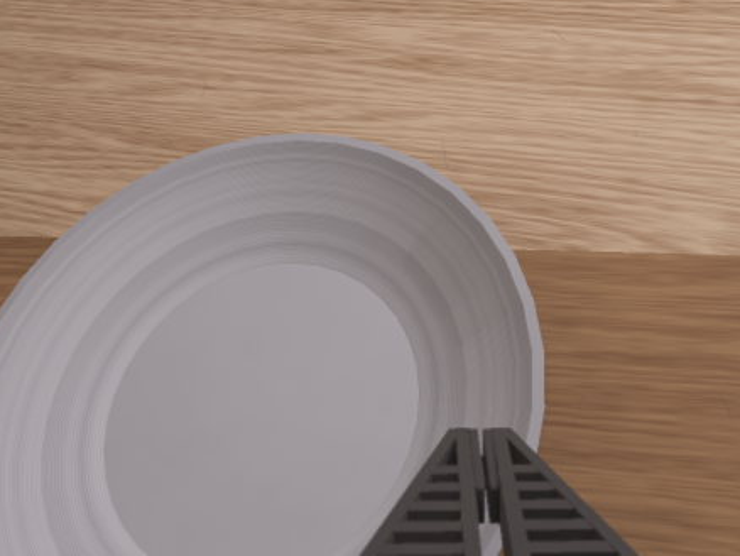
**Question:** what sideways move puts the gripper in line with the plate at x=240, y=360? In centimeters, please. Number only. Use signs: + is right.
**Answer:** -7.0

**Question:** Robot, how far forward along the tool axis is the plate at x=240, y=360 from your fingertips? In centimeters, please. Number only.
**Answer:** 7.4

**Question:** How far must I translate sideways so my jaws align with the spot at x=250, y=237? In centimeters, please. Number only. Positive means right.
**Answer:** -7.0

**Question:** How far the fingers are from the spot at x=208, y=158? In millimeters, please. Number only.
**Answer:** 145

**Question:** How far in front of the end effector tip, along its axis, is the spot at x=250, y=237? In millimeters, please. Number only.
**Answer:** 101

